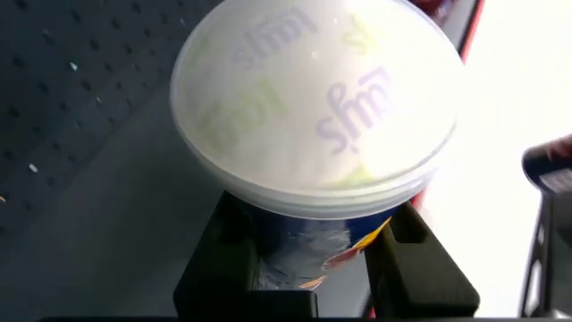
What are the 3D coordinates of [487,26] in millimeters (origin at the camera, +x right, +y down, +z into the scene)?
(311, -216, 450)

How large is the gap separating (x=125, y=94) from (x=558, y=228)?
564mm

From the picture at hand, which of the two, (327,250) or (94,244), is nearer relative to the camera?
(327,250)

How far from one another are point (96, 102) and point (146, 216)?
0.372 ft

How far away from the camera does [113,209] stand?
0.263m

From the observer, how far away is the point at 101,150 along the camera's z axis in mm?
286

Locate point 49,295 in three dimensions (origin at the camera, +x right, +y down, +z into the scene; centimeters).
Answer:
(-18.6, 10.2, 23.0)

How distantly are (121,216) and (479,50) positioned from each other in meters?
0.500

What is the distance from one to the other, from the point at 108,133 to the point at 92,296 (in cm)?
14.9

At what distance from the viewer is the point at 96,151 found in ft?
0.933

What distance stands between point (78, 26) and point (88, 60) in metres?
0.028

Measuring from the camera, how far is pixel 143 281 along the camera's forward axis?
0.789 ft

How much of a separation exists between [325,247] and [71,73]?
26.0 cm

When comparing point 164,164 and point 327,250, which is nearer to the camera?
point 327,250

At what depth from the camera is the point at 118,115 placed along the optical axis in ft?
0.962

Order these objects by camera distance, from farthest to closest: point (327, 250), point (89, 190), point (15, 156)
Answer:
1. point (89, 190)
2. point (15, 156)
3. point (327, 250)

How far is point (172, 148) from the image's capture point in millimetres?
292

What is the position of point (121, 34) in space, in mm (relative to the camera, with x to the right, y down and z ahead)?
(-147, -119, 262)

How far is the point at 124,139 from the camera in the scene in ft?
0.959

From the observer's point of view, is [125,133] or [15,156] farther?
[125,133]

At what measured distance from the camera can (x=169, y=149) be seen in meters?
0.291

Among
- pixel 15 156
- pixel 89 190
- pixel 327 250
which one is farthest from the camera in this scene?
pixel 89 190

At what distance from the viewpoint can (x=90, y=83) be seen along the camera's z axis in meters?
0.254
